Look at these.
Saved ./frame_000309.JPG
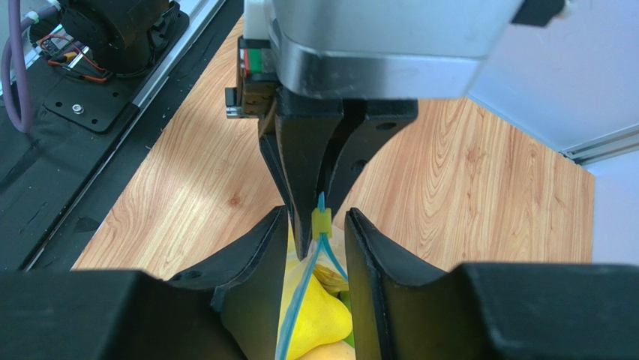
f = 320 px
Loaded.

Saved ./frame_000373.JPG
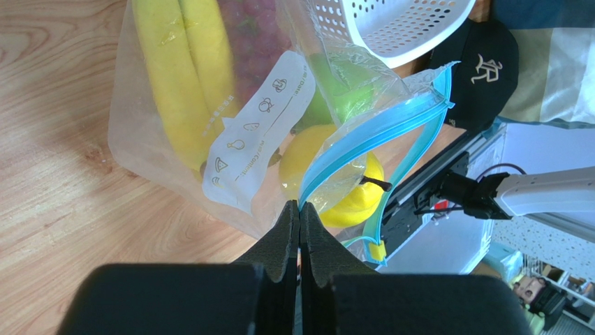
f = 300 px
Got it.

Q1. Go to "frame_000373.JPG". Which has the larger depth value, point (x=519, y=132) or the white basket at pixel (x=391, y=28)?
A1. point (x=519, y=132)

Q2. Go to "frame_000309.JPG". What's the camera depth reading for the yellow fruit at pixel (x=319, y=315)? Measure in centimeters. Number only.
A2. 24

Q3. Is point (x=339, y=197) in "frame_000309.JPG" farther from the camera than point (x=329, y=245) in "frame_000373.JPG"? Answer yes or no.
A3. Yes.

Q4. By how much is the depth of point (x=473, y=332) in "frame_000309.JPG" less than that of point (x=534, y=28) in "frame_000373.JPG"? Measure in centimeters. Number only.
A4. 48

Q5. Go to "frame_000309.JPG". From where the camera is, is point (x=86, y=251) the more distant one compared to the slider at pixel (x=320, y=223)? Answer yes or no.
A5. Yes.

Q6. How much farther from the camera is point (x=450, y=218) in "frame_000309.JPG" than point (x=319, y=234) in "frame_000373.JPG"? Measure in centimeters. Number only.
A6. 39

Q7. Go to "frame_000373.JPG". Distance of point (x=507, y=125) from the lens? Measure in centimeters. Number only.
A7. 81

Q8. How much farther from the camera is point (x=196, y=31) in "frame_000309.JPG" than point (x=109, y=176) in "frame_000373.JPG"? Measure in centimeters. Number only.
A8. 17

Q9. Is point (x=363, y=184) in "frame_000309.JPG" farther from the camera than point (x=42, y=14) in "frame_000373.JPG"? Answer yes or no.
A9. Yes.

